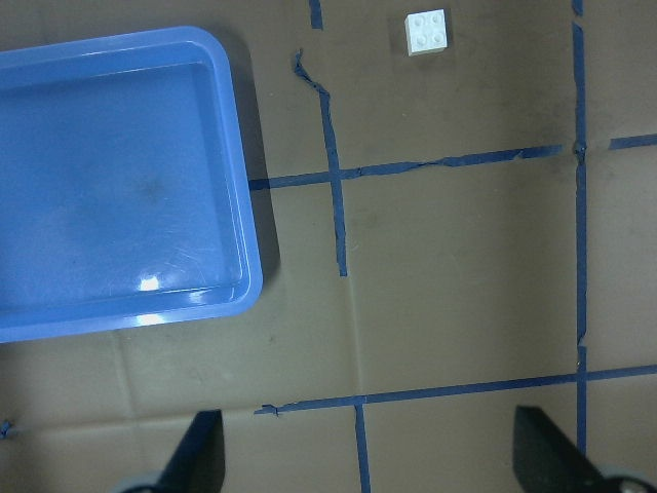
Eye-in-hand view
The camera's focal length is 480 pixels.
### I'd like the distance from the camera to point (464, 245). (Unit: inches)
18.9 in from the camera.

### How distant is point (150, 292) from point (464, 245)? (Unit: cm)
32.3 cm or so.

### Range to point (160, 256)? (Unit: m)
It's about 0.483 m away.

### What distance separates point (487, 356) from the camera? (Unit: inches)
19.8 in, roughly.

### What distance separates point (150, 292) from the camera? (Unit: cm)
Approximately 49.2 cm.

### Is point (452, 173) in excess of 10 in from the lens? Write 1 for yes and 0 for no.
1

